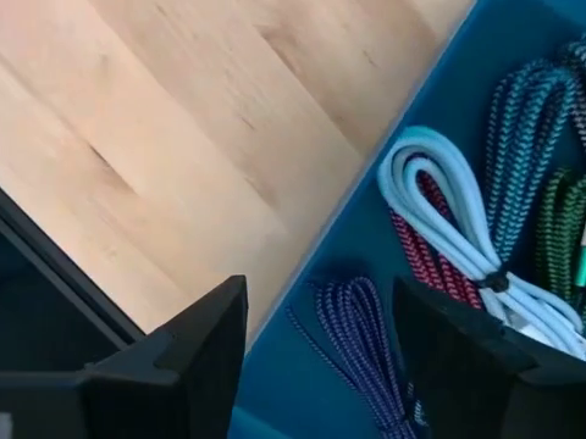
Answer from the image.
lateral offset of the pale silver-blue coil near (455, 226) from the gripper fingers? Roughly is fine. 0.05 m right
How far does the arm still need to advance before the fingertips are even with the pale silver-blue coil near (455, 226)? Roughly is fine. 0.04 m
